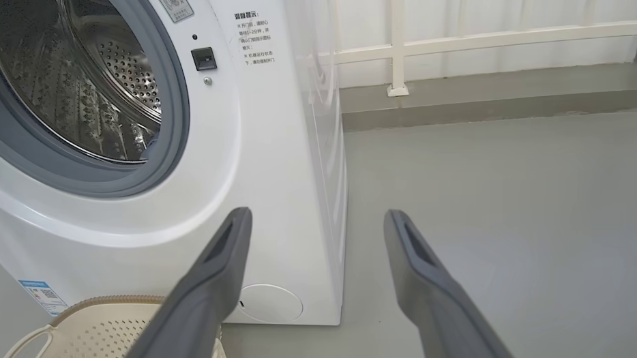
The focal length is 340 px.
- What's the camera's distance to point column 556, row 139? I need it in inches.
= 36.9
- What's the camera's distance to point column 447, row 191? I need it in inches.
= 32.6
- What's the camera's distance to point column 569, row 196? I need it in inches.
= 29.6
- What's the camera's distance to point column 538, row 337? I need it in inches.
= 20.4
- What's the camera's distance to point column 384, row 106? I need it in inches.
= 43.0
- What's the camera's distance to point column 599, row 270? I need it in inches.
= 23.4
